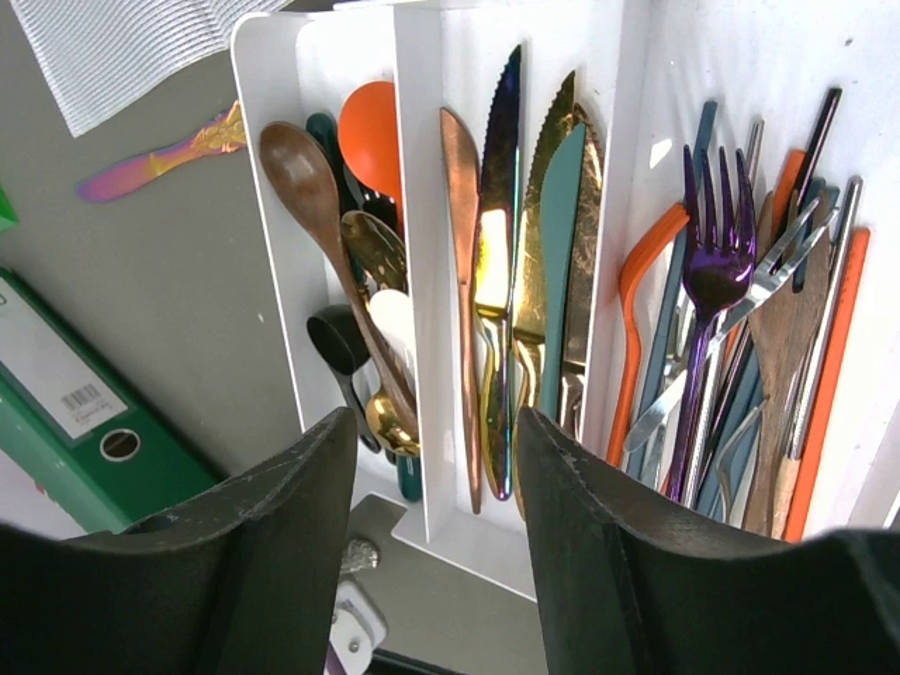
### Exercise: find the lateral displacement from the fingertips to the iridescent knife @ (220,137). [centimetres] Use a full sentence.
I need to move sideways to line up with the iridescent knife @ (220,137), and the move is 12.2 cm to the left.

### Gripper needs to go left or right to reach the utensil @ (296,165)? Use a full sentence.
To center on the utensil @ (296,165), the arm must translate left.

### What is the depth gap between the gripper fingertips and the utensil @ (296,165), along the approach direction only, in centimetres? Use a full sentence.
Measured along the approach axis, the fingertips are short of the utensil @ (296,165) by 13.4 cm.

